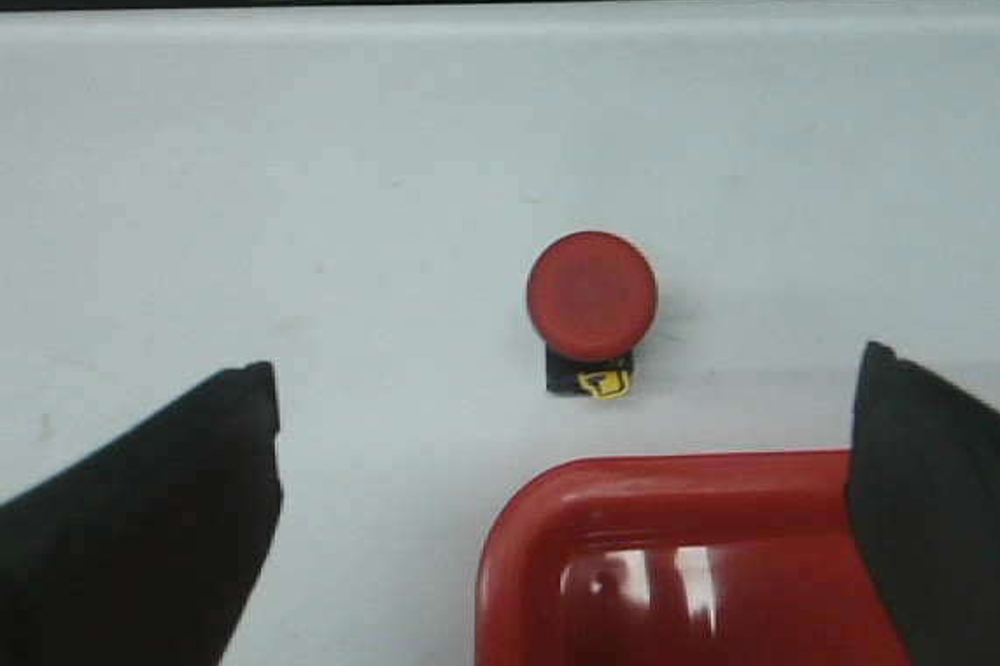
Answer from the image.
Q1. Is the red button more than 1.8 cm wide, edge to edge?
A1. yep

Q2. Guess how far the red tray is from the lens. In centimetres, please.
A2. Roughly 25.4 cm.

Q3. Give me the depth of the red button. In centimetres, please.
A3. Approximately 23.5 cm.

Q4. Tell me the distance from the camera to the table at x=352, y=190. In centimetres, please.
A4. Around 32.4 cm.

